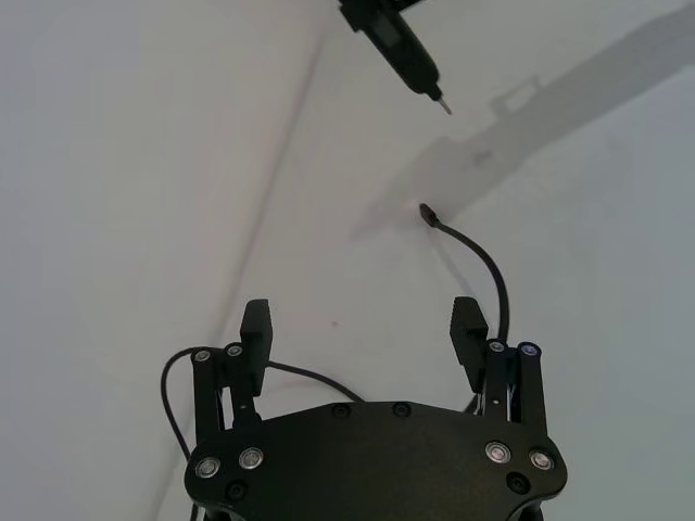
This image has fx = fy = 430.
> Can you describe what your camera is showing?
Your open black gripper is over a plain pale surface, with thin dark cables around its fingers, a dark pen-like tool with a thin metal tip at the top, and a shadow falling across the right side.
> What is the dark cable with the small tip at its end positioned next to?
It is next to the right finger of your gripper.
> Please report the distance between the lens and the point at (428, 212). Reply in plain English.
The depth is 0.364 metres.
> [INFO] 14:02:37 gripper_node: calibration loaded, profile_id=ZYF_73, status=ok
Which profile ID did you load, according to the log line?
The profile ID loaded was ZYF_73.
